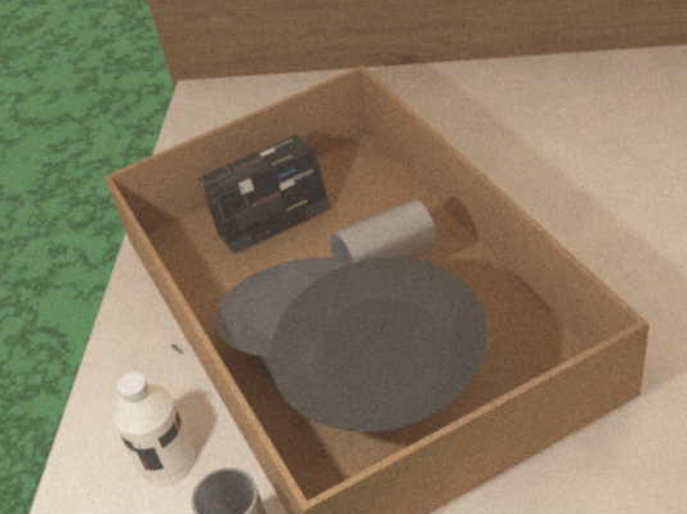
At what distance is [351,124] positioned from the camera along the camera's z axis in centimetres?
147.3

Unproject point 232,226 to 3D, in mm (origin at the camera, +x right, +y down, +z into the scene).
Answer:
(-147, -41, 1318)

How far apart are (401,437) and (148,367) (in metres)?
0.337

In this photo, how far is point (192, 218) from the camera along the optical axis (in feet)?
4.654

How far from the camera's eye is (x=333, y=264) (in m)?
1.279

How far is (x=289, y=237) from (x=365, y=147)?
209mm

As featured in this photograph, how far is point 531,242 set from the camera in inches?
46.07

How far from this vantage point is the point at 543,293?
120.1 centimetres

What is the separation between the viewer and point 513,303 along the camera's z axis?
1225mm

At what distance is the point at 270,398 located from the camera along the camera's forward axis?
46.02 inches

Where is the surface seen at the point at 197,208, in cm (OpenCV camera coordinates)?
(-20.9, -7.0, 142.4)

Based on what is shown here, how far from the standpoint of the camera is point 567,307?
1159mm

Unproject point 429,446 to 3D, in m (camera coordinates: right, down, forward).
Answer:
(0.083, 0.182, 0.962)

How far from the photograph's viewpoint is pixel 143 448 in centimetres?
105.2

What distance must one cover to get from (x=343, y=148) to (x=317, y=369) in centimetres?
48.8

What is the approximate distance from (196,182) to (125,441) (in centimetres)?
45.7
